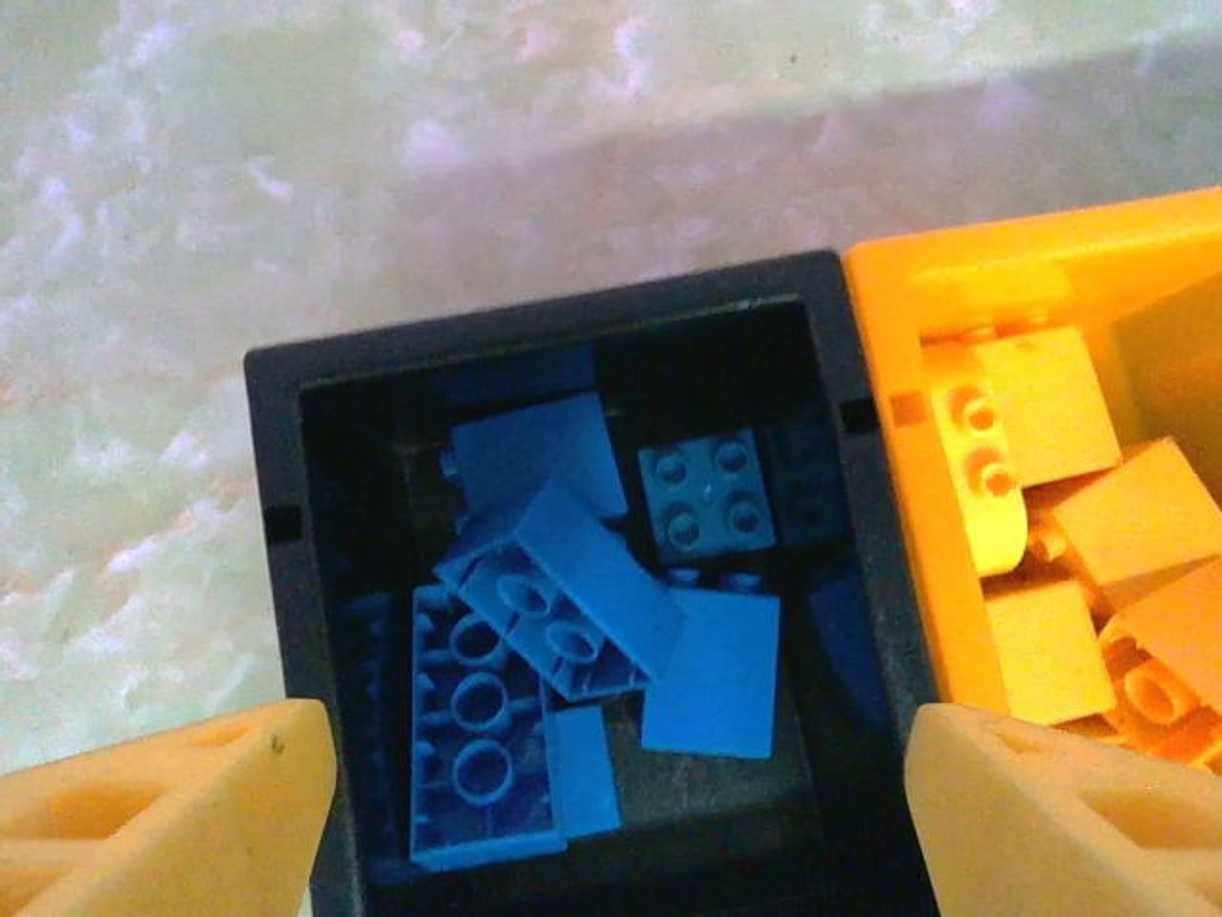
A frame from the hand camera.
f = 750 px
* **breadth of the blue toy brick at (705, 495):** 3.1 centimetres.
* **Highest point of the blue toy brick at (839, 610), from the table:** 7.1 centimetres.
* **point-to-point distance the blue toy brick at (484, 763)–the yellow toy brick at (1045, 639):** 14.0 centimetres.
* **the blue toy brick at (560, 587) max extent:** 5.4 centimetres.
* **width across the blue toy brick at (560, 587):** 3.5 centimetres.
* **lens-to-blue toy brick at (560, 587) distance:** 16.1 centimetres.
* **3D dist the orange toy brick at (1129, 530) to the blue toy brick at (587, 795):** 15.3 centimetres.
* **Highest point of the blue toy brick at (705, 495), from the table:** 2.4 centimetres.
